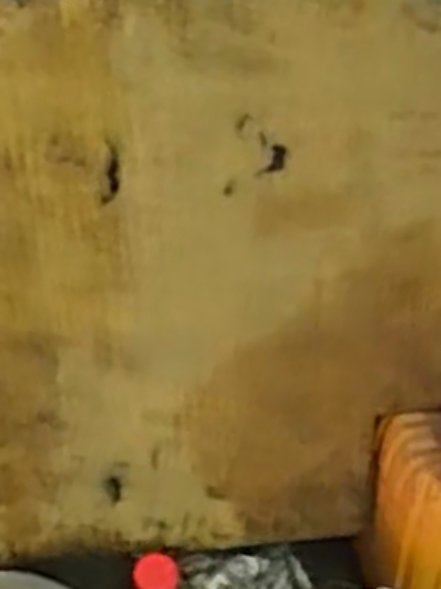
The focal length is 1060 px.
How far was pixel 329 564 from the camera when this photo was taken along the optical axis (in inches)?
60.04

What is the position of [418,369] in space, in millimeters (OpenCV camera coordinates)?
(235, 88, 1267)

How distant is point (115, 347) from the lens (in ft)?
4.046

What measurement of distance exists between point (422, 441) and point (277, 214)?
0.366 m

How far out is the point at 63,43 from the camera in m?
1.026

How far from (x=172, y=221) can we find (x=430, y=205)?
28.7cm

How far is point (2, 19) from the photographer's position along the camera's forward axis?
99.5 cm

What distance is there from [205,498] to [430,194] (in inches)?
19.22

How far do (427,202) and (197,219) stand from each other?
256 mm

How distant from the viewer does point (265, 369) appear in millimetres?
1256

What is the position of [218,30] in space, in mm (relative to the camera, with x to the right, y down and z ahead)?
(-2, -260, 1030)

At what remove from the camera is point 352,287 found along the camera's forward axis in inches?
47.80

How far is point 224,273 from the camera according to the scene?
119.1 cm

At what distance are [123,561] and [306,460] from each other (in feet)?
0.877

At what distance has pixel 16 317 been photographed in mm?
1197

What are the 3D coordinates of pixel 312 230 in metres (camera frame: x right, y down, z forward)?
(0.102, -0.071, 1.173)

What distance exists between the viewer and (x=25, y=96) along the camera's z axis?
3.442ft
